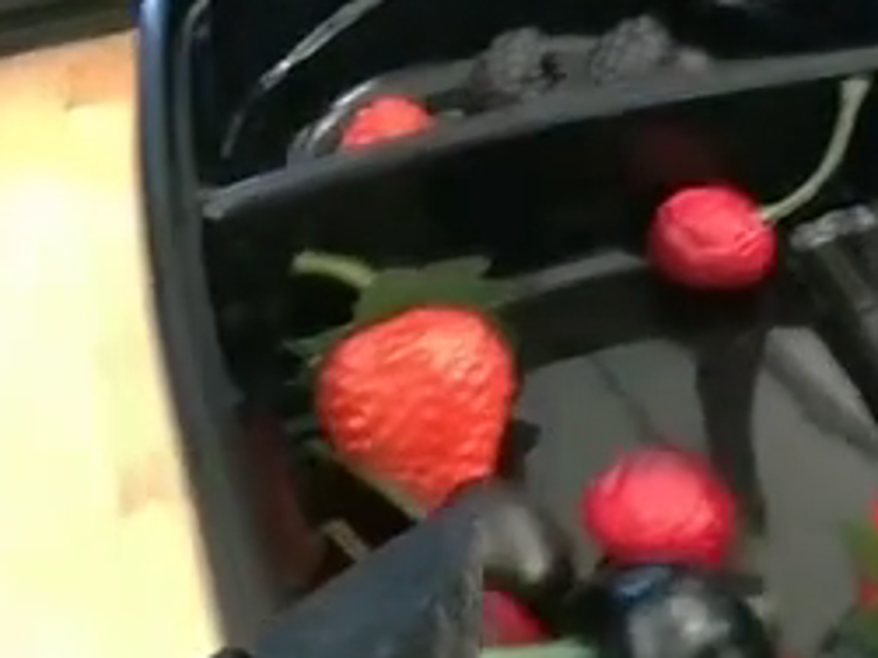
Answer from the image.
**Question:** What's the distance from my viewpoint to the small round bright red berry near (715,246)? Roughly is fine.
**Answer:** I'd estimate 0.22 m.

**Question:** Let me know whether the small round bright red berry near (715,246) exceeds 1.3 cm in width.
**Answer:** yep

